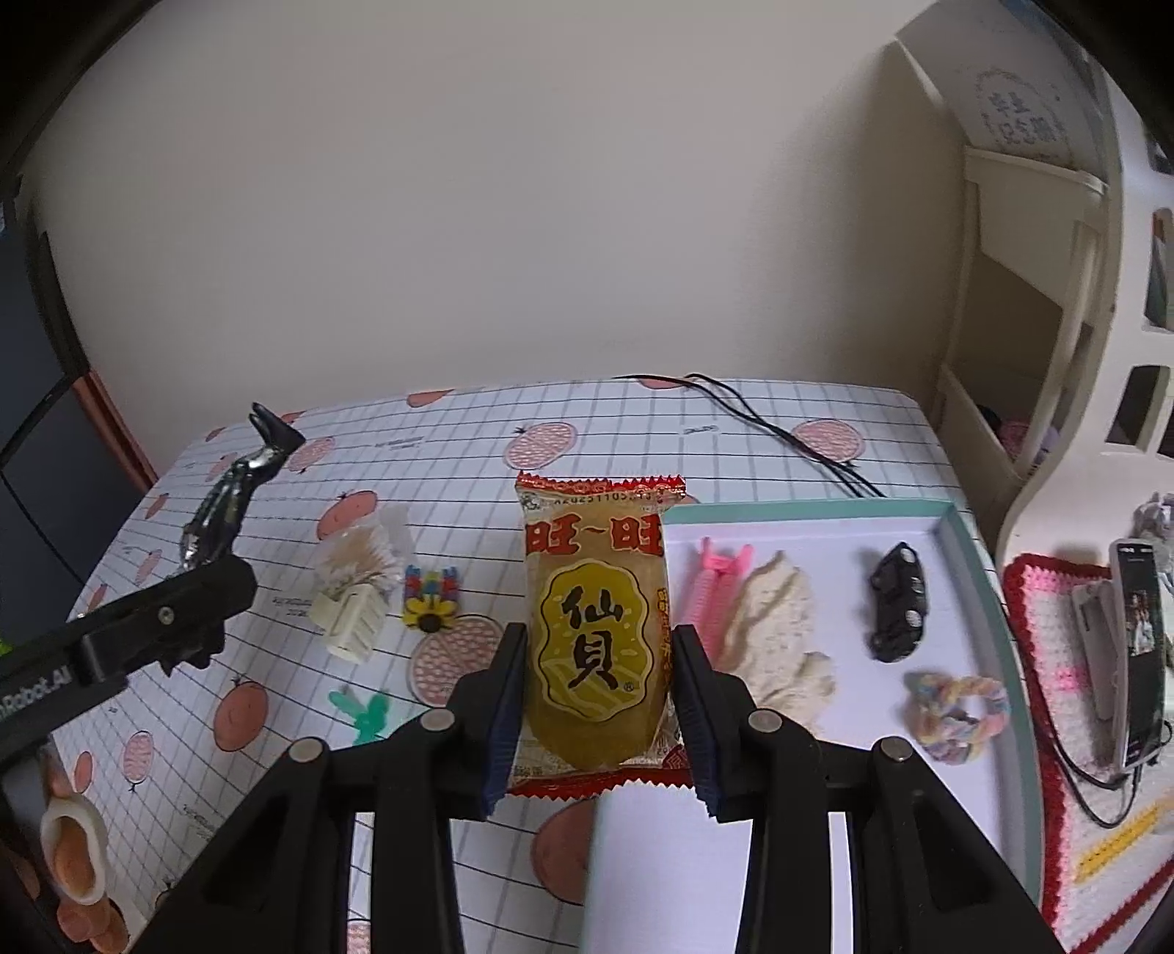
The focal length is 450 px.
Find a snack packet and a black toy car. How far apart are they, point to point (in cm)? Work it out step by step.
Snack packet: pixel (601, 717), depth ≈ 10.1 cm
Black toy car: pixel (899, 581), depth ≈ 21.6 cm
Difference in the image plane ≈ 17.4 cm
Depth difference = 21.6 − 10.1 = 11.5 cm
Distance = √(difference in the image plane² + depth difference²) = √(17.4² + 11.5²) = 20.9 cm
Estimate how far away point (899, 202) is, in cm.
30.0
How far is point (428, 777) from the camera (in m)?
0.063
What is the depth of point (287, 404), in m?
0.695
